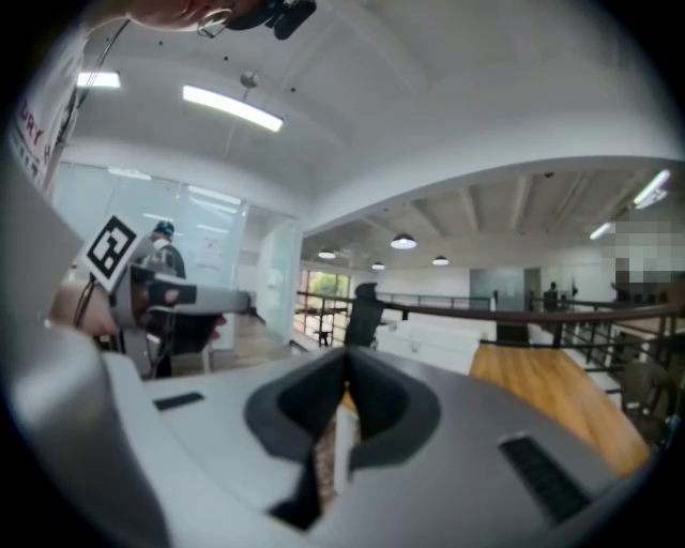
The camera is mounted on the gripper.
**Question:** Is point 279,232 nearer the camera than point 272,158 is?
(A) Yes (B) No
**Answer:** B

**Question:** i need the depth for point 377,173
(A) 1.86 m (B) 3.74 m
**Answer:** A

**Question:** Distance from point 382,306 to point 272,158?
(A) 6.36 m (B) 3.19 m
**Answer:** B

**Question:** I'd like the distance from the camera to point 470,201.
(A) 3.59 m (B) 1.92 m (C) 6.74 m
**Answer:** A

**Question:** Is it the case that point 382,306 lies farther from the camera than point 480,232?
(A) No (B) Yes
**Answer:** A

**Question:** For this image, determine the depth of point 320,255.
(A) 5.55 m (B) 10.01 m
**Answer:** A

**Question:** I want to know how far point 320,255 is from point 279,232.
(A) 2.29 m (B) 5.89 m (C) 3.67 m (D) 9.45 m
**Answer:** A

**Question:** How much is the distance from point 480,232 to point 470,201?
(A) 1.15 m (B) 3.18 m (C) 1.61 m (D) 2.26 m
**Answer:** D

